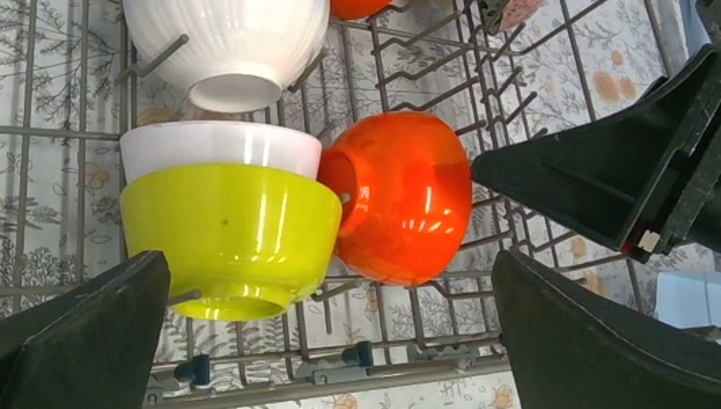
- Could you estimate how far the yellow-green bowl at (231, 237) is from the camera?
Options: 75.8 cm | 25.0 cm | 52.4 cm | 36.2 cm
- 25.0 cm
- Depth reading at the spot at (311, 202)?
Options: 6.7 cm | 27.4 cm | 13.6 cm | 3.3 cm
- 27.4 cm
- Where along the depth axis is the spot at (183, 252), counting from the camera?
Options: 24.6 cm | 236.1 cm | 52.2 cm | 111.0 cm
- 24.6 cm
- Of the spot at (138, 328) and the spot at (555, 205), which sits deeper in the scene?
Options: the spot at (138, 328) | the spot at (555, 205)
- the spot at (555, 205)
